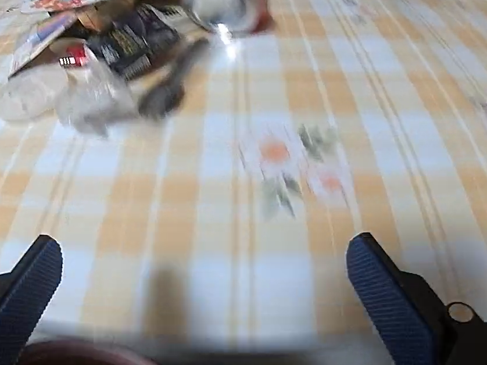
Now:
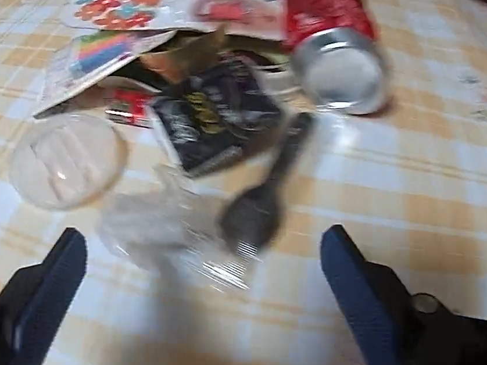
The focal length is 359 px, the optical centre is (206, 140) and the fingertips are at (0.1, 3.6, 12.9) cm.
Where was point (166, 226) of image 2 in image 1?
[100, 99]
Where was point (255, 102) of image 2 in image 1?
[159, 31]
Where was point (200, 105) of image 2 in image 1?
[120, 38]
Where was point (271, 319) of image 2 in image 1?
[180, 152]
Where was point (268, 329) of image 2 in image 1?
[178, 158]
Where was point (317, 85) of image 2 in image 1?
[202, 15]
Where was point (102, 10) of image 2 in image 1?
[49, 0]
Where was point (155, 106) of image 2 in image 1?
[90, 44]
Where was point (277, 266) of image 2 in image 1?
[182, 122]
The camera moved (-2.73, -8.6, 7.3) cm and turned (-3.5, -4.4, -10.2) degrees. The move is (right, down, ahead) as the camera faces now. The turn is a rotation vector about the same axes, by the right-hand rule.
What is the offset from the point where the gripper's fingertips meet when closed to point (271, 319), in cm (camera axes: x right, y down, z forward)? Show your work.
Same point in image 1: (180, 152)
Lens distortion: too large to triangulate
Depth ≈ 14.0 cm
Right of the camera ≈ 2.8 cm
Down from the camera ≈ 7.8 cm
Offset = (right, down, depth) − fingertips = (2.8, 7.8, 14.0) − (0.1, 3.6, 12.9) = (2.7, 4.2, 1.1) cm
If I closed now, would that point be between the fingertips? no
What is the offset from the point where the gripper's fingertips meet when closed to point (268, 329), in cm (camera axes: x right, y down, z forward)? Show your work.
Same point in image 1: (178, 158)
Lens distortion: too large to triangulate
Depth ≈ 13.7 cm
Right of the camera ≈ 2.7 cm
Down from the camera ≈ 8.1 cm
Offset = (right, down, depth) − fingertips = (2.7, 8.1, 13.7) − (0.1, 3.6, 12.9) = (2.6, 4.5, 0.8) cm
If I closed now, would that point be between the fingertips? no
